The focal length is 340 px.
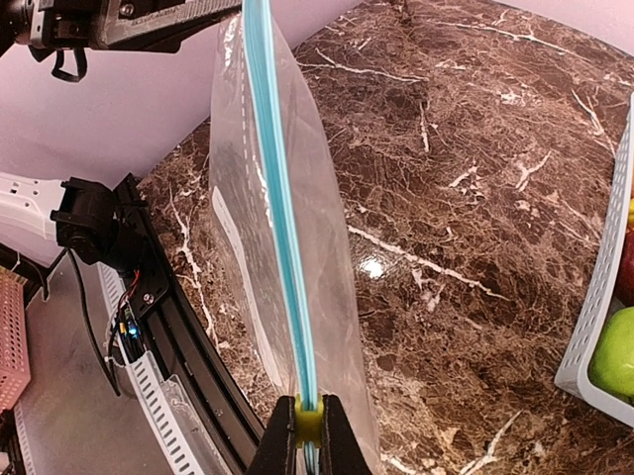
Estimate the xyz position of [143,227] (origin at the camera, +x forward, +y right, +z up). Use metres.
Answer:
(0.478, -0.252, 0.017)

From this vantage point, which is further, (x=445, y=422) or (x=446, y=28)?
(x=446, y=28)

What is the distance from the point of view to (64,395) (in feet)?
1.298

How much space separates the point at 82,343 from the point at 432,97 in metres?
0.614

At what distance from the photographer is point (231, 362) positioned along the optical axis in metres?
0.329

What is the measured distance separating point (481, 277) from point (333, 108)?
0.988 ft

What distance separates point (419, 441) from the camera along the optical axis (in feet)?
0.765

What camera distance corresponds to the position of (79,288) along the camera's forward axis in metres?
0.485

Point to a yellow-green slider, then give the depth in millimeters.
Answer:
(308, 421), 81 millimeters

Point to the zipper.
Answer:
(278, 198)

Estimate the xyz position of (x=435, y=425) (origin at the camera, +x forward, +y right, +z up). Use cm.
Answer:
(23.5, 10.4, -15.3)

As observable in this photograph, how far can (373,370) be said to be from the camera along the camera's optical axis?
0.277m

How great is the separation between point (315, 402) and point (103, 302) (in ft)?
1.587

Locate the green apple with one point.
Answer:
(614, 350)

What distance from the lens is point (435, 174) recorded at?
0.341 m

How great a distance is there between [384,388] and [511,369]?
110 millimetres

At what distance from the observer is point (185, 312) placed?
38.0cm

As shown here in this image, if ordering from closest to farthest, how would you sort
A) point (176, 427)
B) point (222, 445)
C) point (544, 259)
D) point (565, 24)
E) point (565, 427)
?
1. point (565, 427)
2. point (544, 259)
3. point (222, 445)
4. point (176, 427)
5. point (565, 24)

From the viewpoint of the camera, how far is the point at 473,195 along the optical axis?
314 millimetres

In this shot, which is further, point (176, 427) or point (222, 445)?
point (176, 427)
